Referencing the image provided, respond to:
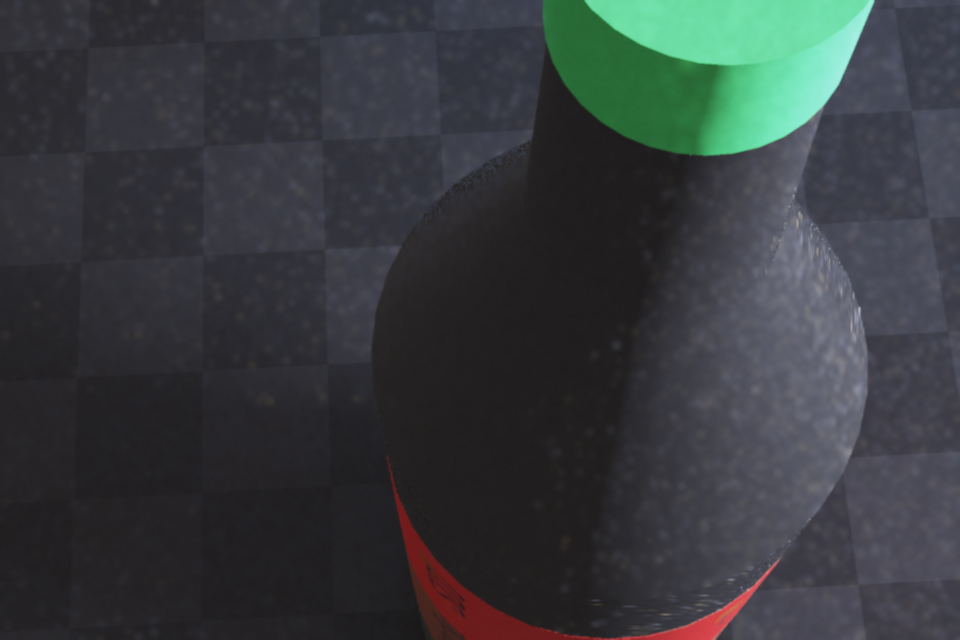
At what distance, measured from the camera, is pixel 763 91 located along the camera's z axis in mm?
141

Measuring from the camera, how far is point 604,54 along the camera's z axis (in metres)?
0.142

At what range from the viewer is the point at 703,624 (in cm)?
27.9

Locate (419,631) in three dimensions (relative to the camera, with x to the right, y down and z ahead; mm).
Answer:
(-16, 80, 420)

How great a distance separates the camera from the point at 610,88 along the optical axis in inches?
5.77

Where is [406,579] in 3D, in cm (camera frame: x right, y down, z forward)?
(-1.9, 6.8, 42.4)

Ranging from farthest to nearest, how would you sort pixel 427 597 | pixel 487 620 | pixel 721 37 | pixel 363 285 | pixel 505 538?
pixel 363 285 > pixel 427 597 > pixel 487 620 > pixel 505 538 > pixel 721 37

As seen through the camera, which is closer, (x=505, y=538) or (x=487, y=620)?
(x=505, y=538)

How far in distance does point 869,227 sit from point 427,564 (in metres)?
0.218

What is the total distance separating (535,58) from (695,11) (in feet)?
1.128

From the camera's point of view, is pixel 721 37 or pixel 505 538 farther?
pixel 505 538

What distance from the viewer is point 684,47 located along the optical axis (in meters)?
0.137

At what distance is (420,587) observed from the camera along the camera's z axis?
33.4 centimetres

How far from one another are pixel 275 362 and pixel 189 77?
93mm

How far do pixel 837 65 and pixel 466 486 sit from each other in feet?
0.337

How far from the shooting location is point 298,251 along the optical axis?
1.499ft

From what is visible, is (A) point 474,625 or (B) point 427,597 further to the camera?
(B) point 427,597

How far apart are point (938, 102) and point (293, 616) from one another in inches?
9.25

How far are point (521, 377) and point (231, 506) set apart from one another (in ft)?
0.774

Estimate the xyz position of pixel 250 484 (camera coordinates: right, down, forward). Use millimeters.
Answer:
(-61, 44, 433)

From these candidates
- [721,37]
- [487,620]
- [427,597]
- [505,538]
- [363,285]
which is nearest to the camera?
[721,37]

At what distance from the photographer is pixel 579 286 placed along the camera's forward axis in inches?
7.49

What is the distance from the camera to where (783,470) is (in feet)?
0.743
